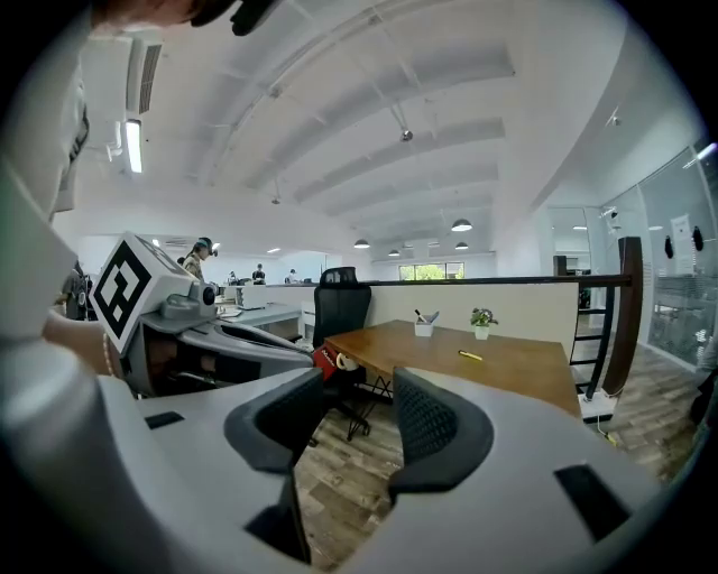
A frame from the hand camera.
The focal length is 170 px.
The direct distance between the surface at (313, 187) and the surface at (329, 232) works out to 1.9m.
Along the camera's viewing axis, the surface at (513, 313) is 0.8m out.
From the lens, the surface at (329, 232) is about 5.8m away.
